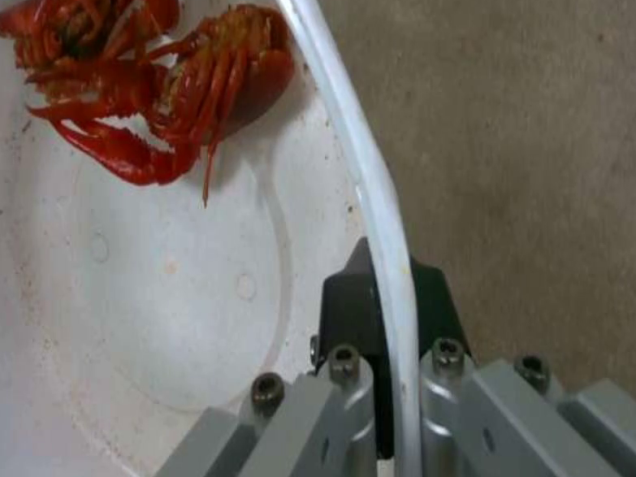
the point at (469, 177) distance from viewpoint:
65.6cm
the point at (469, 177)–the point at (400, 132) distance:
13.3cm
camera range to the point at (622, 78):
55.0cm
